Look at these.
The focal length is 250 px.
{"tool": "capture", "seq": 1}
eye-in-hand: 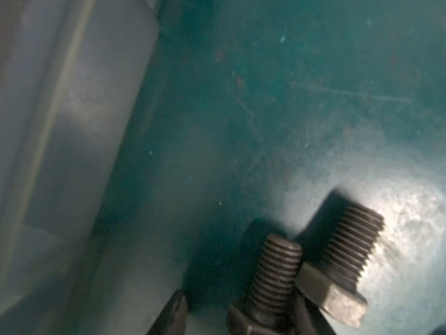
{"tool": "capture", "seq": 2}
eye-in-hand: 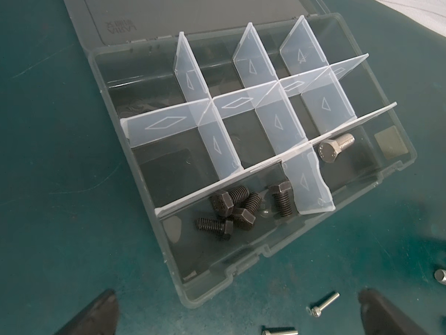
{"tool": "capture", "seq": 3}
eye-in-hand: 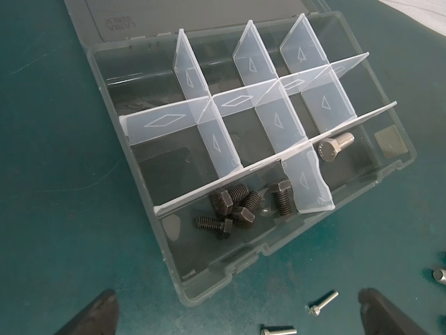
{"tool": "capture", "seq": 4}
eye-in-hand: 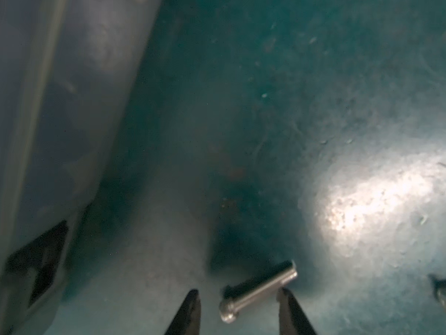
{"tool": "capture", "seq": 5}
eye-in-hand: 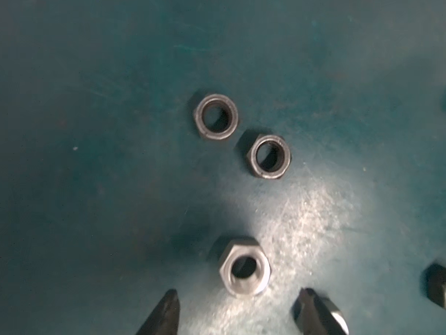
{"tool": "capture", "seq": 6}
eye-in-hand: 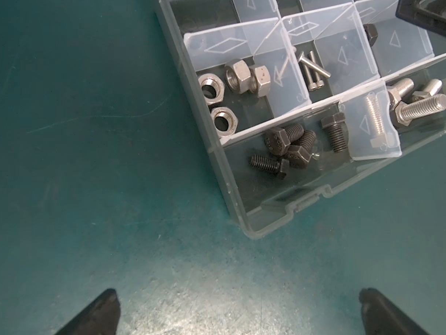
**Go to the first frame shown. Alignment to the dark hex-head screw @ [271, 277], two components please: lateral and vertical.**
Right 12 mm; up 19 mm

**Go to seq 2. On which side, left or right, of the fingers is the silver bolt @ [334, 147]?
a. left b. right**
b.

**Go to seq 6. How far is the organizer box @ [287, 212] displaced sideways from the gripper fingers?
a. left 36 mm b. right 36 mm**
b.

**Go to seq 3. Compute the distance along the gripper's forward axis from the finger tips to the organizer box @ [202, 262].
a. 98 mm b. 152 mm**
a.

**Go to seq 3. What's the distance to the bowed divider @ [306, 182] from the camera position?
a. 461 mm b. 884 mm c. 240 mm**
c.

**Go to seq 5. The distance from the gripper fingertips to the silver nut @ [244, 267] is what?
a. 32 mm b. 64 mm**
a.

